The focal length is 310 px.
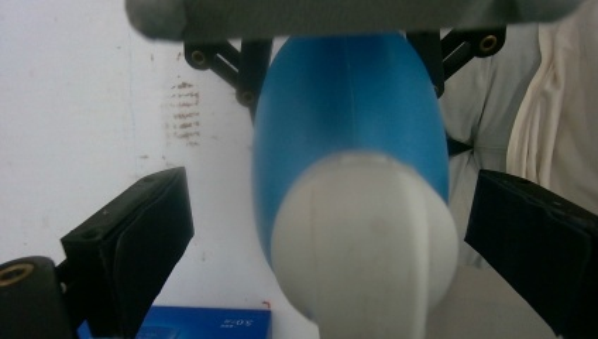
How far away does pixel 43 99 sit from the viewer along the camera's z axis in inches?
13.74

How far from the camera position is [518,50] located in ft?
1.408

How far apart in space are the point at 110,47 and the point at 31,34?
0.089 m

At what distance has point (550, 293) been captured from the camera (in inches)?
2.64

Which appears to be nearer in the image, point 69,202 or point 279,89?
point 279,89

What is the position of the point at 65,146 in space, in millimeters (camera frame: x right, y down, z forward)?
(-273, -27, 354)

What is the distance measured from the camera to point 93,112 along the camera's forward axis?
1.148 ft

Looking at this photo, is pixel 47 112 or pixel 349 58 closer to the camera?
pixel 349 58

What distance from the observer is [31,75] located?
34.7 cm

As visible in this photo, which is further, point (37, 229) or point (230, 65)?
point (37, 229)

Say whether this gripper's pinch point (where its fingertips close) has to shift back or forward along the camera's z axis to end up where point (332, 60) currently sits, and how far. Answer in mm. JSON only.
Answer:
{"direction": "back", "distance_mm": 26}

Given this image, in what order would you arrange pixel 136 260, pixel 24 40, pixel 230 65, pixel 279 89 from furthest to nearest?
pixel 24 40 → pixel 230 65 → pixel 279 89 → pixel 136 260

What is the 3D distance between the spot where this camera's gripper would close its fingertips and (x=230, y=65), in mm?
62

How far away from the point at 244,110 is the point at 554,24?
430 millimetres

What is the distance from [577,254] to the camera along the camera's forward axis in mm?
60

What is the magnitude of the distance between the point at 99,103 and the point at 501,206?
1.311ft

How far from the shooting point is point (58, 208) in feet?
1.185

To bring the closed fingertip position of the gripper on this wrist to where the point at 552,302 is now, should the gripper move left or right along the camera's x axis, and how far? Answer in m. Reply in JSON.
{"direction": "right", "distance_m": 0.046}

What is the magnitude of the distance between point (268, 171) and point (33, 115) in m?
0.400

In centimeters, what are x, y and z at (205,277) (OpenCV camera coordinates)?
(-11.3, 12.9, 36.7)

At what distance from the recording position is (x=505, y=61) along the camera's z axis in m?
0.434

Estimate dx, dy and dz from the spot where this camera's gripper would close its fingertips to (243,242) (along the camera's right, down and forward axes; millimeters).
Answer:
(-76, 78, 249)

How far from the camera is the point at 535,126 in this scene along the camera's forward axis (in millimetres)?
412

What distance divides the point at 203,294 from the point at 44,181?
0.231 m

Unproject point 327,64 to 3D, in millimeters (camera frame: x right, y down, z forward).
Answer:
(8, -30, 87)

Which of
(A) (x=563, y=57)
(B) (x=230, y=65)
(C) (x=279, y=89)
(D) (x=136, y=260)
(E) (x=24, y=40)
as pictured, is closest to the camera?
(D) (x=136, y=260)
